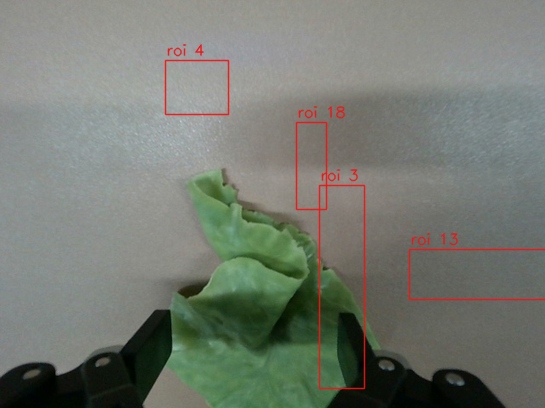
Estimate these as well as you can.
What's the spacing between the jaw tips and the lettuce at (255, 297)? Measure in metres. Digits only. 0.025
